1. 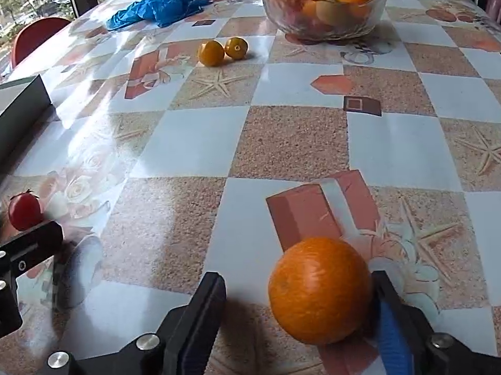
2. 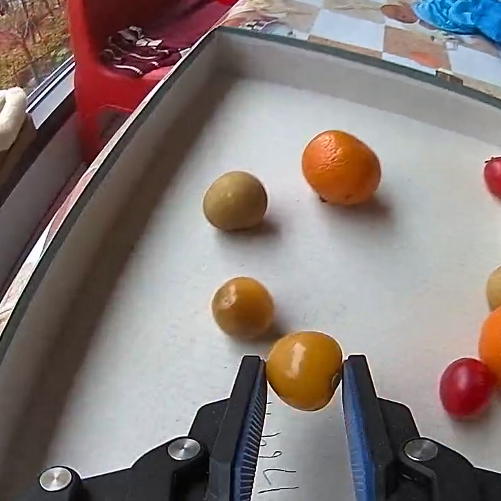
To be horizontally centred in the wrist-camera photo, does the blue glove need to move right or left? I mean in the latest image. left
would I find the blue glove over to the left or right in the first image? left
